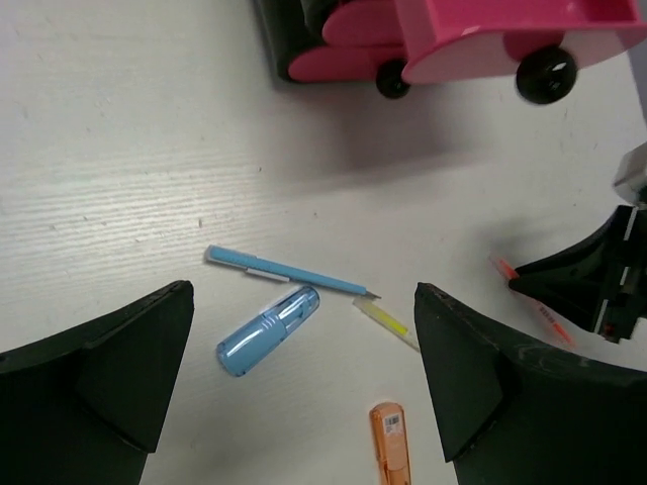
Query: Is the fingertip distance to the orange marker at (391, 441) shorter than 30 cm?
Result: yep
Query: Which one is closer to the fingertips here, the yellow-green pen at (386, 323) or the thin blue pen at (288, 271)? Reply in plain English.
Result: Between the thin blue pen at (288, 271) and the yellow-green pen at (386, 323), the end-of-arm tool is nearest to the thin blue pen.
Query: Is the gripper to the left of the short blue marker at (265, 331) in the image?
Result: nope
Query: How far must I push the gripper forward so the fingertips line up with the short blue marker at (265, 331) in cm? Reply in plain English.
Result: For the fingertips to be even with the short blue marker at (265, 331), the arm must advance 5.0 cm.
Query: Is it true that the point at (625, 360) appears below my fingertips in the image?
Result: Yep.
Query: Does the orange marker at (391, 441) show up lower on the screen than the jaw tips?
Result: Yep.
